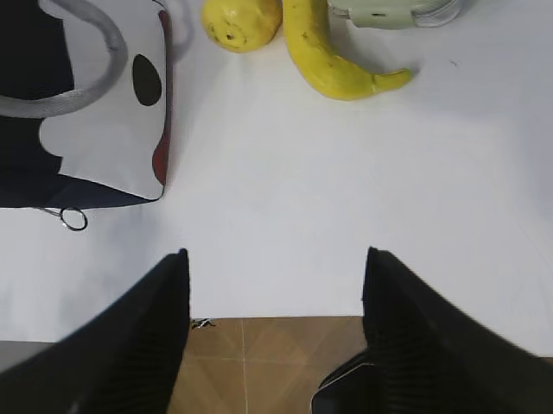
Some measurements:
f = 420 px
distance from the surface at column 60, row 225 to the surface at column 75, row 159? Answer: ~22.2 centimeters.
Give a pixel on the banana, and its distance along the optical axis in centimetres. Answer: column 332, row 59, 32.9 centimeters
